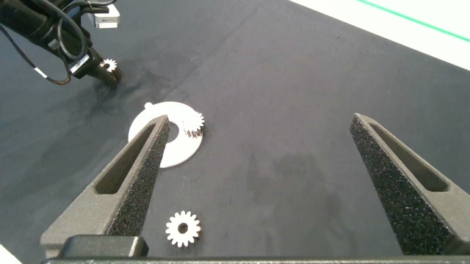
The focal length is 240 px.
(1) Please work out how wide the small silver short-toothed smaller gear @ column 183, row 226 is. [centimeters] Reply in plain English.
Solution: The width across the small silver short-toothed smaller gear @ column 183, row 226 works out to 5.0 cm.
